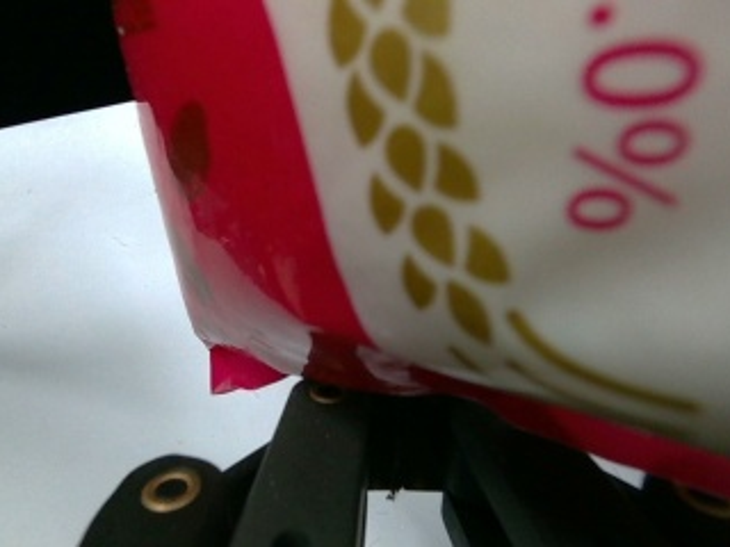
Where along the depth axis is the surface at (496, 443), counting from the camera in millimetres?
About 67 millimeters.
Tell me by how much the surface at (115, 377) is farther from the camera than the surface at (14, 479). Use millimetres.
About 31 millimeters.
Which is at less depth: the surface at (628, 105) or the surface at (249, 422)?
The surface at (628, 105).
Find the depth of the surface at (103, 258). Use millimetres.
About 240 millimeters.
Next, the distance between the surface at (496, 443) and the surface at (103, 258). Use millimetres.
About 230 millimeters.
